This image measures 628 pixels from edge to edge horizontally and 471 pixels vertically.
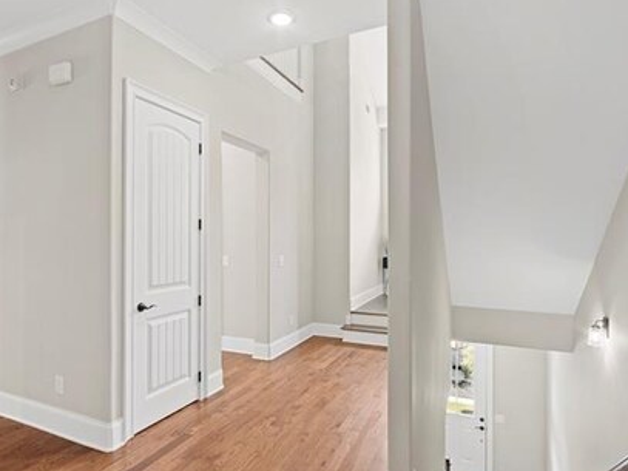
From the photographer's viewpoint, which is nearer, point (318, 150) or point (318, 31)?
point (318, 31)

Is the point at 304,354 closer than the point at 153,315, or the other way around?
the point at 153,315

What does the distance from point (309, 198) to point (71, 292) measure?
3694mm

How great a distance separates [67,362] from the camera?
288 cm

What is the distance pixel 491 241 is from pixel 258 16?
2.66 metres

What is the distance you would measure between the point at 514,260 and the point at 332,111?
10.6 feet

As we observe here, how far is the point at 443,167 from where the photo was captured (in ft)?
11.2

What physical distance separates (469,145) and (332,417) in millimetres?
2232

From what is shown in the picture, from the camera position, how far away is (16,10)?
2806 millimetres

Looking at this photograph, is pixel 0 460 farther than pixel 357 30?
No

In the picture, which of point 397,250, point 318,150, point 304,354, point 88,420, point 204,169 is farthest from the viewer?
point 318,150

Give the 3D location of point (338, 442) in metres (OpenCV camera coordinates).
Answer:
(0.16, 1.38, 2.92)

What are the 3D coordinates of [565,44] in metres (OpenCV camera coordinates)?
(1.36, -1.04, 2.52)

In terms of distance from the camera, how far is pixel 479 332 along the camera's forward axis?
4852mm

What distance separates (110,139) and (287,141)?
284cm

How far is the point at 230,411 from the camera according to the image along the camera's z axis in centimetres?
338

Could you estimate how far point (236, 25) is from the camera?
312cm

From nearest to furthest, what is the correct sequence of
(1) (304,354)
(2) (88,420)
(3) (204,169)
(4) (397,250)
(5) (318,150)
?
1. (4) (397,250)
2. (2) (88,420)
3. (3) (204,169)
4. (1) (304,354)
5. (5) (318,150)

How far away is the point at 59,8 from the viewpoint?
9.23 feet

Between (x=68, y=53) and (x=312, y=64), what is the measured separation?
3900mm

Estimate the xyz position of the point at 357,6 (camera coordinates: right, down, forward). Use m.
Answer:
(0.27, -1.47, 2.89)

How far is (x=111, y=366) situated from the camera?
2735 millimetres

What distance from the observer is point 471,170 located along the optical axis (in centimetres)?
338
